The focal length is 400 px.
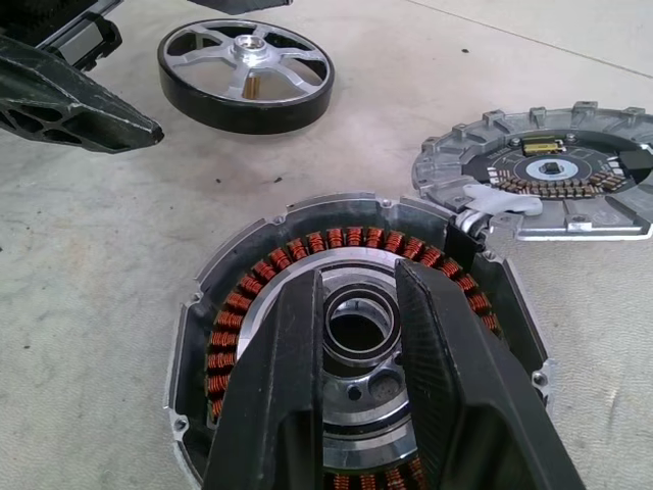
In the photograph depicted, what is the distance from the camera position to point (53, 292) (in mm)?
136

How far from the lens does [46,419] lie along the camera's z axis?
11.1 centimetres

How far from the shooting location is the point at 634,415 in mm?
109

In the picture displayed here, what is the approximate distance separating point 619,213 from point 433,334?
8.1 cm

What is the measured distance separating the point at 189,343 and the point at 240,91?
0.12 meters

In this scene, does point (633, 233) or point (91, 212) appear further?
point (91, 212)

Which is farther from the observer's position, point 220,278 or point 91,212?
point 91,212

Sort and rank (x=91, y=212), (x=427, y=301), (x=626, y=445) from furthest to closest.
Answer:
(x=91, y=212) → (x=626, y=445) → (x=427, y=301)

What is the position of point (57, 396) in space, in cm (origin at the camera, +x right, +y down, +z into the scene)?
(-7.6, 4.4, 11.5)

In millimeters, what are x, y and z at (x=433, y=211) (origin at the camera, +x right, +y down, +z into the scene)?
(33, -10, 120)

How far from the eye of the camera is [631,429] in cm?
10.7

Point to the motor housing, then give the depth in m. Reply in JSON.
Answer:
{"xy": [351, 347], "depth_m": 0.103}

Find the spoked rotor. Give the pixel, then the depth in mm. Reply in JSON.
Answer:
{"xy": [247, 74], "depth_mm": 184}

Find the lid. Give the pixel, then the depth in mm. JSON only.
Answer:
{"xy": [555, 169], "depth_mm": 136}

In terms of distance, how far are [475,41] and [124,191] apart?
204mm

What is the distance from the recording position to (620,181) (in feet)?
0.42

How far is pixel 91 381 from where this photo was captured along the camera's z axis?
117 millimetres

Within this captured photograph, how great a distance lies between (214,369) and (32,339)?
71 mm

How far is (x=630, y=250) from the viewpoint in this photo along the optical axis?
0.14 metres

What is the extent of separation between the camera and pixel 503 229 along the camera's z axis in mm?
112
